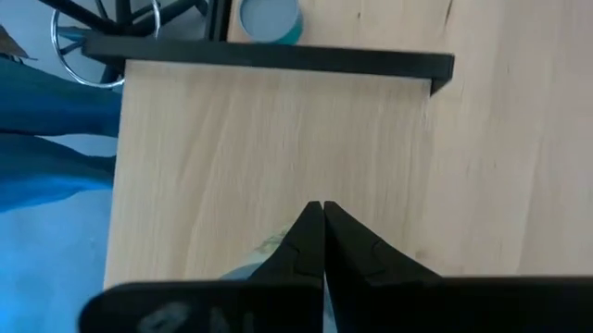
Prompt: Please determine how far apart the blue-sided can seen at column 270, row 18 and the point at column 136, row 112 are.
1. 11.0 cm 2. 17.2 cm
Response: 2

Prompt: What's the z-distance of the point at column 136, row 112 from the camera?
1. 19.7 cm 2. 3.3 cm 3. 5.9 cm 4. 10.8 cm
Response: 1

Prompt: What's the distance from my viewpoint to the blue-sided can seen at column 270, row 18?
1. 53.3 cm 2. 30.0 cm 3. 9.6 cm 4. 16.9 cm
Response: 2

